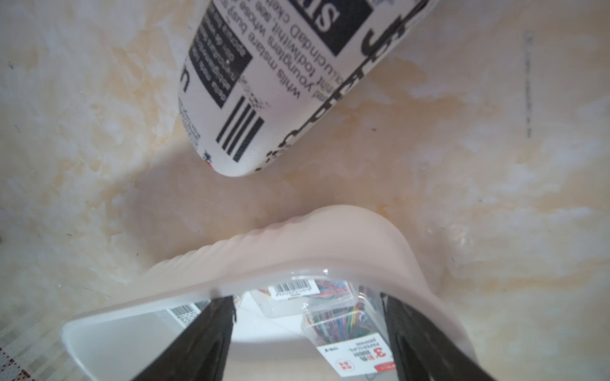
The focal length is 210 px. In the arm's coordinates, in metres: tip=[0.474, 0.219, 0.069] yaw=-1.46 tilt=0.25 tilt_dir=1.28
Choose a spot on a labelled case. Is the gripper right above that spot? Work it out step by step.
Labelled case: pixel (350, 332)
Where the gripper would land: (327, 235)
Gap right in the image ≈ 0.021 m
Gap up in the image ≈ -0.066 m
Image right, in the arm's axes = (cos(yaw), sin(yaw)) = (cos(-1.46), sin(-1.46)) = (0.111, -0.994)
Image up, in the arm's axes = (-sin(yaw), cos(yaw)) = (0.994, 0.111)
Move = gap right × image right + gap up × image up = 0.021 × (0.111, -0.994) + (-0.066) × (0.994, 0.111) = (-0.063, -0.028) m
Target = tip + move = (0.474, 0.219) + (-0.063, -0.028) = (0.411, 0.191) m
Length of the move = √((-0.063)² + (-0.028)²) = 0.069 m
Lined up (within 0.02 m)? 0.069 ≥ 0.02, so no
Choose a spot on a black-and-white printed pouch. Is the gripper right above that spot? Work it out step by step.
Black-and-white printed pouch: pixel (280, 83)
Where the gripper would land: (327, 235)
Gap right in the image ≈ -0.014 m
Gap up in the image ≈ 0.087 m
Image right, in the arm's axes = (cos(yaw), sin(yaw)) = (cos(-1.46), sin(-1.46)) = (0.111, -0.994)
Image up, in the arm's axes = (-sin(yaw), cos(yaw)) = (0.994, 0.111)
Move = gap right × image right + gap up × image up = -0.014 × (0.111, -0.994) + 0.087 × (0.994, 0.111) = (0.085, 0.024) m
Target = tip + move = (0.474, 0.219) + (0.085, 0.024) = (0.559, 0.243) m
Length of the move = √(0.085² + 0.024²) = 0.088 m
Lined up (within 0.02 m)? 0.088 ≥ 0.02, so no
